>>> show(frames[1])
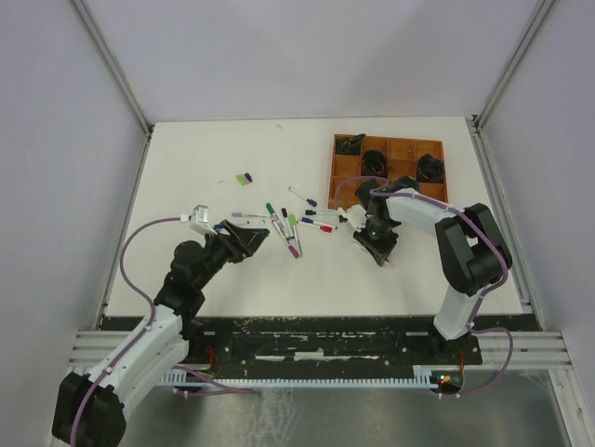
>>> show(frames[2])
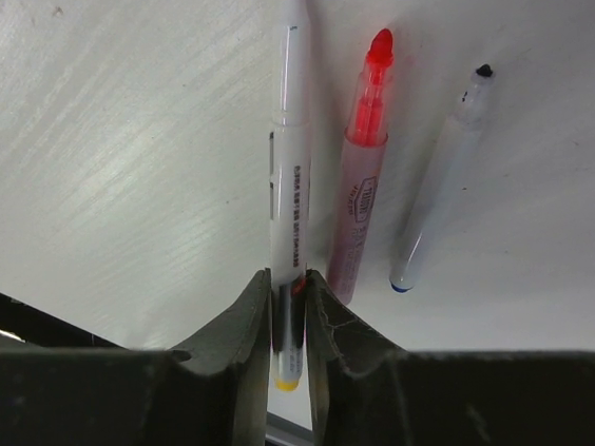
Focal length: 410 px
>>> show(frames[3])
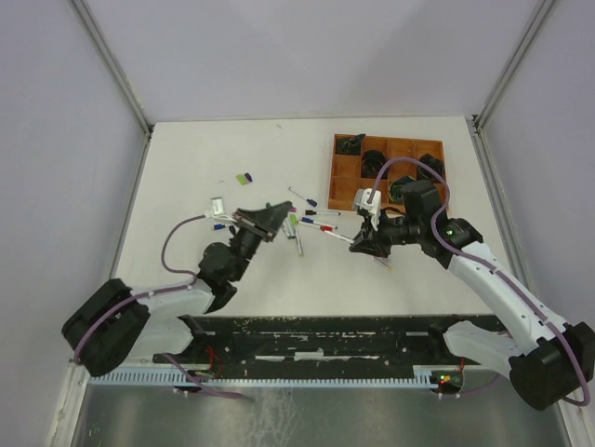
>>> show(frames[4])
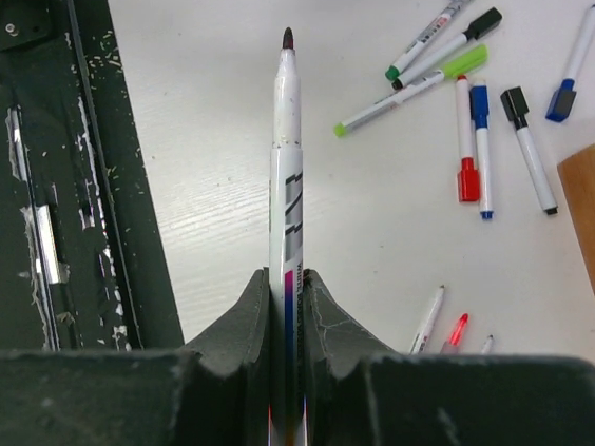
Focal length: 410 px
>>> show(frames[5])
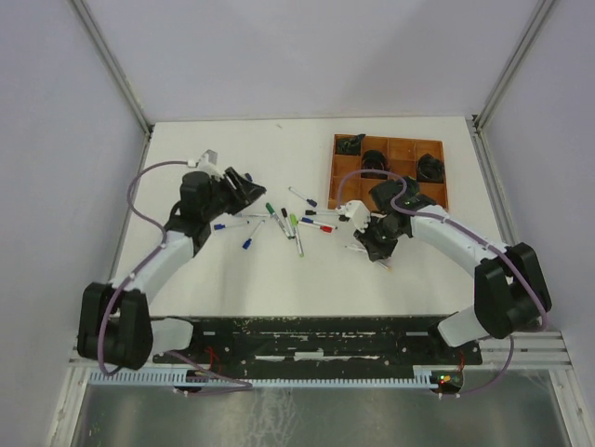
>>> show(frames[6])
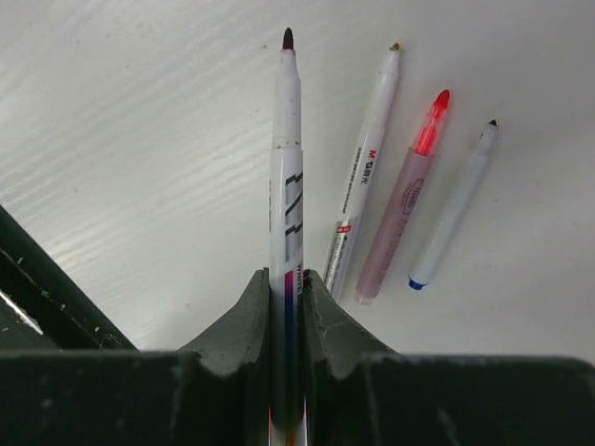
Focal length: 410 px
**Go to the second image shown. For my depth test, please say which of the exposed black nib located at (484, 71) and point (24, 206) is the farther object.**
Point (24, 206).

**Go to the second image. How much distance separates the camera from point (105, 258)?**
~165 millimetres.

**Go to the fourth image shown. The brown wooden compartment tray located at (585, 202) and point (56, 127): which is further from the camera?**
Point (56, 127).

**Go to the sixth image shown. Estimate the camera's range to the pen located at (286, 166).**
~115 millimetres.

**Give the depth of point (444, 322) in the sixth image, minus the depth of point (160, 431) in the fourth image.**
183 millimetres.

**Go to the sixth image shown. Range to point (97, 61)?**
~171 millimetres.

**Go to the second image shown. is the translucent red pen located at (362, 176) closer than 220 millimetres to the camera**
Yes.

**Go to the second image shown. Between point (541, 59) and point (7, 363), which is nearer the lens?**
Point (7, 363).

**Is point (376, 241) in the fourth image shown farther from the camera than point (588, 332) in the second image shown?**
Yes.

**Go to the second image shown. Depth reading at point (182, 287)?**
~176 millimetres.

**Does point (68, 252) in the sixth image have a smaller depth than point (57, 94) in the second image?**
No.

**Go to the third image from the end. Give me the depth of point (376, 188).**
~331 millimetres.

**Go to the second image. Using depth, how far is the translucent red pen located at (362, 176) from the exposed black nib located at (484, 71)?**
~37 millimetres.

